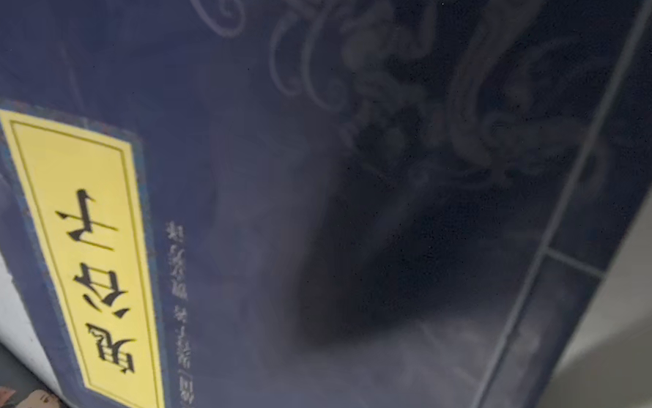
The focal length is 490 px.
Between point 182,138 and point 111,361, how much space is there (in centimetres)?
8.6

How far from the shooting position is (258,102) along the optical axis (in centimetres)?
8.0

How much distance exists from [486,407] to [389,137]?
5.0 centimetres

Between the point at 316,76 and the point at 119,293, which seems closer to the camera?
the point at 316,76

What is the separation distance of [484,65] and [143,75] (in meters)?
0.055

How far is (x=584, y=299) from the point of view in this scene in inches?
2.84

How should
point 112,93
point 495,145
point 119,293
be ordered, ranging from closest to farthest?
point 495,145 → point 112,93 → point 119,293

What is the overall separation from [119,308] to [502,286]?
0.097 meters

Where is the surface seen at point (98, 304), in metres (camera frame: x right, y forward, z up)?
(-0.059, 0.132, -0.025)

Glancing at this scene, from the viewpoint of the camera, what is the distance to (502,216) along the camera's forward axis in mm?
72

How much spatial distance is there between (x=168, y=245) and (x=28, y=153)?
33mm

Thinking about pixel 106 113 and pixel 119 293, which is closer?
pixel 106 113

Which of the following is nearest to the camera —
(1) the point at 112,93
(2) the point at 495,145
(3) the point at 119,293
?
(2) the point at 495,145

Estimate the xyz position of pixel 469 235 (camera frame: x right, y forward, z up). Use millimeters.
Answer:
(22, 75, -5)

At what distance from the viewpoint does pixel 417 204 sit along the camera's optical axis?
7.7 centimetres

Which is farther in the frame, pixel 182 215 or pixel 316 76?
pixel 182 215

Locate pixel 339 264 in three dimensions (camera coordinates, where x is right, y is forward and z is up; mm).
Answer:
(3, 90, -10)

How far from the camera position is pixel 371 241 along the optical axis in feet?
0.277

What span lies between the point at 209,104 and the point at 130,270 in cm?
5.3

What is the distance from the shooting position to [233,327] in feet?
0.372

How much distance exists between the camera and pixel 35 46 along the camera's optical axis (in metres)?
0.088

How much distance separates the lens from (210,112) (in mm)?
85

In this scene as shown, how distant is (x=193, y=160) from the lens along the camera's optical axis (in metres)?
0.092
